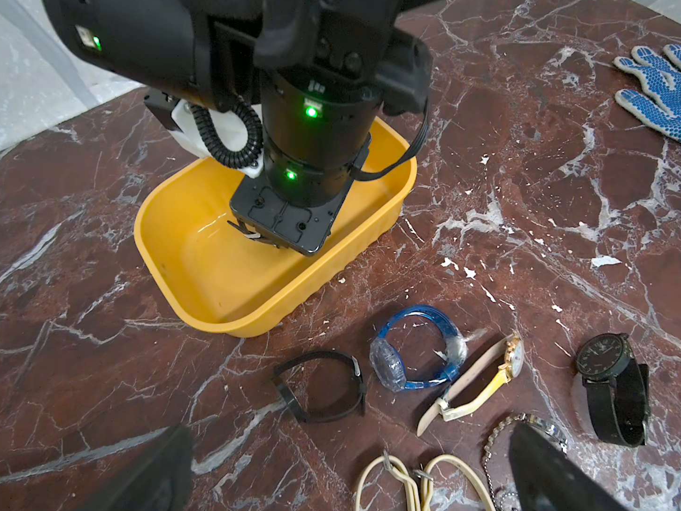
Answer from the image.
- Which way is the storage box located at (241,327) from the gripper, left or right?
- left
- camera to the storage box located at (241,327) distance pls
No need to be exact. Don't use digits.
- two hundred thirty-three millimetres
